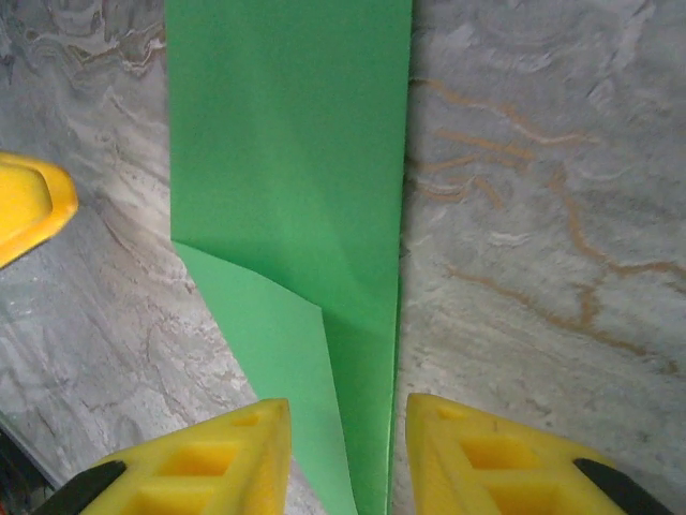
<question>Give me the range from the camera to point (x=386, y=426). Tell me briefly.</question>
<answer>0.117 m or so.</answer>
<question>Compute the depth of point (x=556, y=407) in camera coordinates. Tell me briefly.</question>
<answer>The depth is 0.091 m.</answer>
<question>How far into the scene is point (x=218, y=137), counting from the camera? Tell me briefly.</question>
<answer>Somewhere near 0.140 m.</answer>
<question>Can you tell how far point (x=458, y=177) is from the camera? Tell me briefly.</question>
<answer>About 0.096 m from the camera.</answer>
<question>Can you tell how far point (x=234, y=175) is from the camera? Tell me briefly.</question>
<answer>0.138 m or so.</answer>
